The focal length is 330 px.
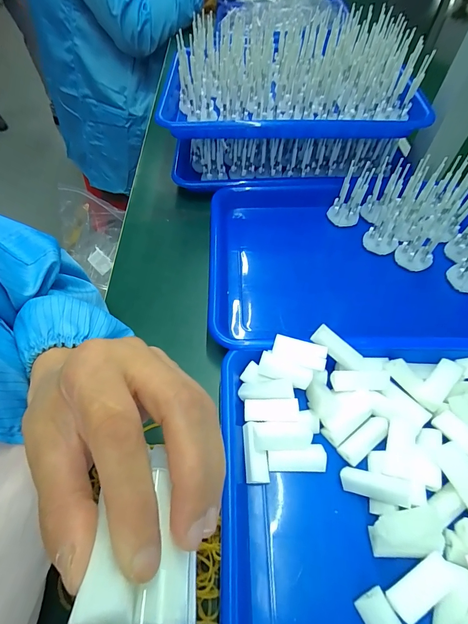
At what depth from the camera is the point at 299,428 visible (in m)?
0.276

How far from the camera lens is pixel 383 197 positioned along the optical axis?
431mm

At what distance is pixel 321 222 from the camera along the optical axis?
448 mm

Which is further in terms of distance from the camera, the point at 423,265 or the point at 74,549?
the point at 423,265

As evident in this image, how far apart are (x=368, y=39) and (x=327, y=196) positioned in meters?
0.201

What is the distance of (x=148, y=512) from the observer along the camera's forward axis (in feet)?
0.331

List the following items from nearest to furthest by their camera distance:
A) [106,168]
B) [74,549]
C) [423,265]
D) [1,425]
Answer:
[74,549], [1,425], [423,265], [106,168]

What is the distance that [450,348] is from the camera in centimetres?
31.6

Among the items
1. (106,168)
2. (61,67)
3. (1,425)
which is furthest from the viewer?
(106,168)

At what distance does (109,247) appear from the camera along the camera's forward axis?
3.547 ft

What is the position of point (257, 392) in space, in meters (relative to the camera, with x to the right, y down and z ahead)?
(0.019, 0.071, 0.292)

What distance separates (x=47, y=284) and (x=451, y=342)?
0.366 meters

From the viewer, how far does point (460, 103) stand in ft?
1.352

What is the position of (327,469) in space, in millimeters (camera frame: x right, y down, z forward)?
(74, 128, 273)

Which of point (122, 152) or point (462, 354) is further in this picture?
point (122, 152)

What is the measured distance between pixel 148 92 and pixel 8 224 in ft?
2.961

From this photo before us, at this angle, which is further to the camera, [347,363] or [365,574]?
[347,363]

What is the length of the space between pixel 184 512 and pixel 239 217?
406mm

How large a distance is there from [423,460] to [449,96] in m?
0.416

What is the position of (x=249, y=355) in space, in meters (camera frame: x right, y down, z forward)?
(0.013, 0.041, 0.309)

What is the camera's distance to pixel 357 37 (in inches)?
17.14

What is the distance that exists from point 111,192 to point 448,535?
1.324m

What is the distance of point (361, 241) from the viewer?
1.391ft
